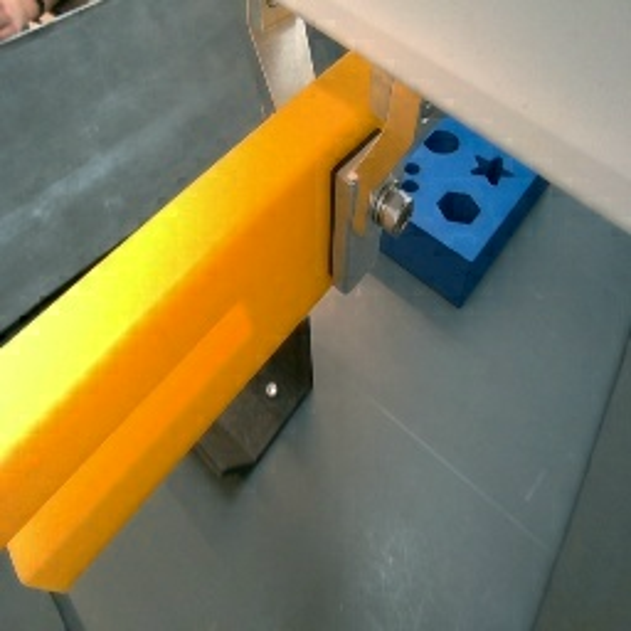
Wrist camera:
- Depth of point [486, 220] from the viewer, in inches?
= 15.2
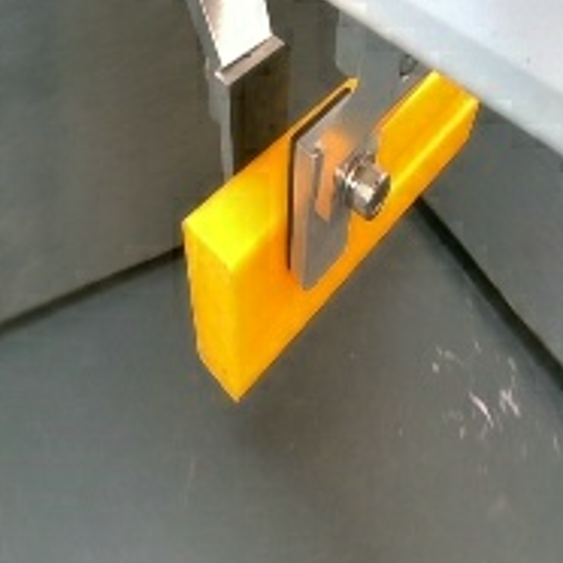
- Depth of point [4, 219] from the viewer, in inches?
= 8.6
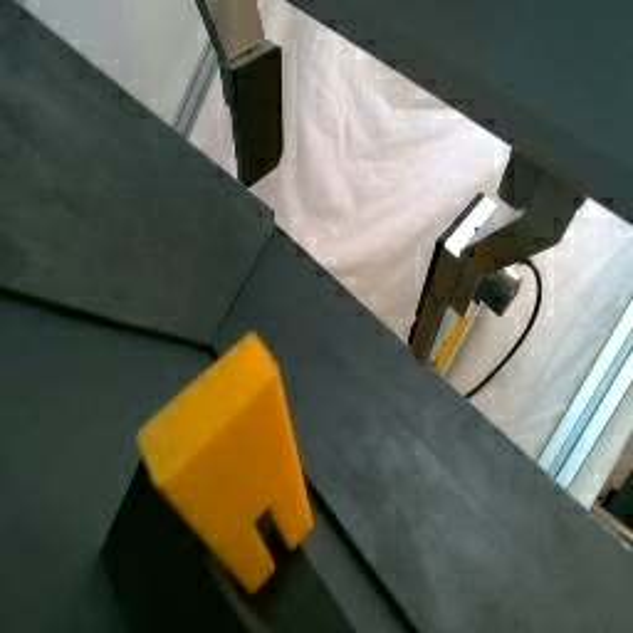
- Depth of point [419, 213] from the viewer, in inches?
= 24.7
